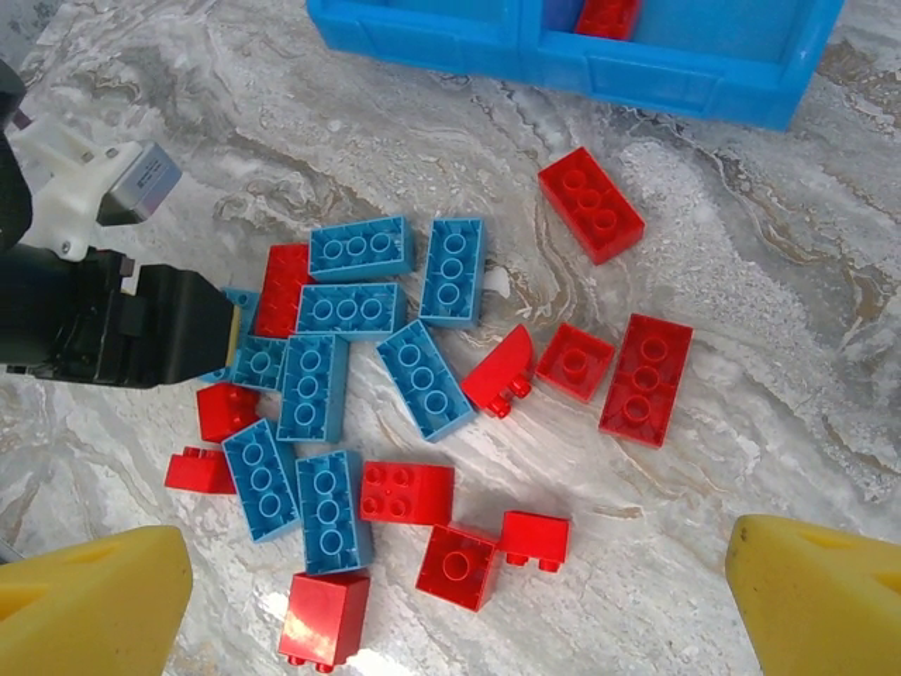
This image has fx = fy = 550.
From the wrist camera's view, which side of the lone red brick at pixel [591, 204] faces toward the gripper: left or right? left
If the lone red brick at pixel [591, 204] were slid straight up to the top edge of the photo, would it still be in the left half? no
